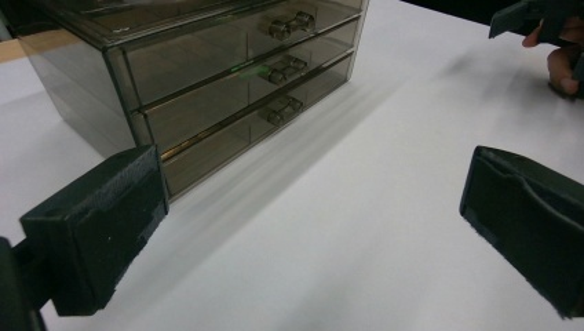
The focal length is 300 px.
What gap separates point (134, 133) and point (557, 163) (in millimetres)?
326

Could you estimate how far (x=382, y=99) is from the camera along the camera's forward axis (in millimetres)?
304

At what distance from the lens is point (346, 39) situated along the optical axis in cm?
27.5

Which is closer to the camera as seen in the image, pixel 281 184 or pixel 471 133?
pixel 281 184

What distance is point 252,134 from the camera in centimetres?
22.8

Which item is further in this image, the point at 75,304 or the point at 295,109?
the point at 295,109

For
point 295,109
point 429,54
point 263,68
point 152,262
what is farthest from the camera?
point 429,54

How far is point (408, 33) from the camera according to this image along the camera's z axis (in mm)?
443

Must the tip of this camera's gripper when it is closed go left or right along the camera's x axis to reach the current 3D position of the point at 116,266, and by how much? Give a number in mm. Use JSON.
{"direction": "left", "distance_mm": 48}

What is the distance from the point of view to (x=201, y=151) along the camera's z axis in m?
0.191

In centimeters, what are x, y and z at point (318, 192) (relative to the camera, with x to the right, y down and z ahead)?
(1.9, 1.9, 21.0)

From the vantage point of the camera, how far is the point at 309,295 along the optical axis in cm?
15.8

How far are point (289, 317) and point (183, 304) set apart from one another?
54 millimetres

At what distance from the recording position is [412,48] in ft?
1.322

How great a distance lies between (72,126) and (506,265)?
1.040ft

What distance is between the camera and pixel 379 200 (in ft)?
0.687

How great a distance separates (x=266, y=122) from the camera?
234 millimetres

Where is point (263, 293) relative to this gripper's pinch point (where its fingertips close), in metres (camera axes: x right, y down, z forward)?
(-0.025, 0.065, 0.046)

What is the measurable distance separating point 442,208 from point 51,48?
0.257 m

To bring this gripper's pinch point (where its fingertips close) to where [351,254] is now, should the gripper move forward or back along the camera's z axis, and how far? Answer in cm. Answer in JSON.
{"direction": "forward", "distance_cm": 6.7}

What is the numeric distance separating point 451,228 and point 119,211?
19.8 centimetres

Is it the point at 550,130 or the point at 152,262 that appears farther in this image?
the point at 550,130

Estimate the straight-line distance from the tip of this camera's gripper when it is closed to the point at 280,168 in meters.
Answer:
0.112

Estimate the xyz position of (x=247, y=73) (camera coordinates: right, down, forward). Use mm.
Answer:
(-29, -59, 191)

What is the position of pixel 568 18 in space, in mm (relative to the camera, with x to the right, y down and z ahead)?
(283, -151, 305)

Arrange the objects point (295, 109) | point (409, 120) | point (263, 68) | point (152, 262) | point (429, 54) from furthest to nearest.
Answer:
point (429, 54) > point (409, 120) > point (295, 109) > point (263, 68) > point (152, 262)

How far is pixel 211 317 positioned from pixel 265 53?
0.517 feet
